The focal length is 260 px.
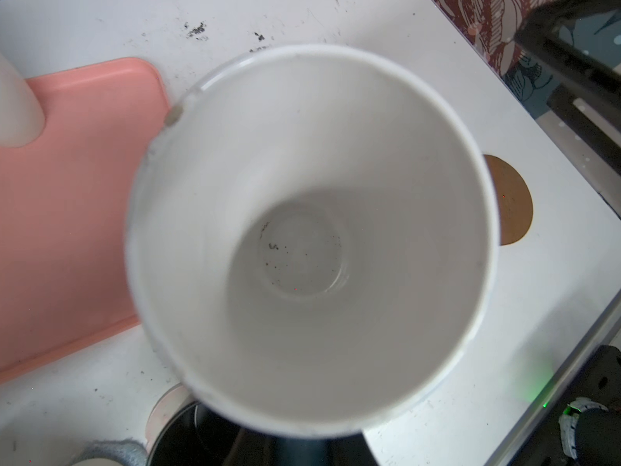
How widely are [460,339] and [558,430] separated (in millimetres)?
351

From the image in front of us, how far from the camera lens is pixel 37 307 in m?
0.230

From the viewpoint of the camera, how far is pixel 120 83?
11.30 inches

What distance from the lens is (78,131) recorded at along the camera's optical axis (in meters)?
0.268

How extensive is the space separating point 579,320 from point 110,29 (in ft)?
2.143

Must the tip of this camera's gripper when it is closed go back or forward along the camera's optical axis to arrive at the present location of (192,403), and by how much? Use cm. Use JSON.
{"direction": "forward", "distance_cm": 6.6}

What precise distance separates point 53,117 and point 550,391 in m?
0.607

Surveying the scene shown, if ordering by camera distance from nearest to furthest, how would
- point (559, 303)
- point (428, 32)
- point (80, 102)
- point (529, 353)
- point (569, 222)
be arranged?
point (80, 102), point (529, 353), point (559, 303), point (569, 222), point (428, 32)

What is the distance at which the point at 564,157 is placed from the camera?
0.379m

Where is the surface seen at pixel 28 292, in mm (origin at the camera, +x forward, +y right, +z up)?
(231, -262, -52)

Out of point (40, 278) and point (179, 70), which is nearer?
point (40, 278)

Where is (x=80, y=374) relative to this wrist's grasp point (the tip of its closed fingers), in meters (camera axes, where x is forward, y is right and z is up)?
(0.134, -0.202, -0.071)

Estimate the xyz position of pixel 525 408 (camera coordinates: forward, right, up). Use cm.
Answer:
(29.4, 22.8, -17.4)

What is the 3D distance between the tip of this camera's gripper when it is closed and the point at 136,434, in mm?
232

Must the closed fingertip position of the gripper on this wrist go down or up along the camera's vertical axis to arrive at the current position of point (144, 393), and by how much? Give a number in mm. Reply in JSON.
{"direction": "down", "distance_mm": 88}

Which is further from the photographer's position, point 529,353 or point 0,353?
point 529,353

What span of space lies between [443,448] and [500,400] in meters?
0.080

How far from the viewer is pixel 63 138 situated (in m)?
0.264

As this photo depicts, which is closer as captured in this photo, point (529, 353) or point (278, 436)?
point (278, 436)

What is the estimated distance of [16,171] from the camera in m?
0.249

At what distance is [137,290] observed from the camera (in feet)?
0.181

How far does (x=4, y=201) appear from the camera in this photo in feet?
0.794

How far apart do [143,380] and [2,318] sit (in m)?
0.136

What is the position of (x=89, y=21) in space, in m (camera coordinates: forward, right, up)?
(0.300, -0.270, 0.241)

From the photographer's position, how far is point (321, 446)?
0.062 metres

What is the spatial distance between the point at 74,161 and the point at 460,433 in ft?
1.563

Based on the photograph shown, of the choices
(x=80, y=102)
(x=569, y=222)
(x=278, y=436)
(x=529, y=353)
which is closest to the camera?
(x=278, y=436)
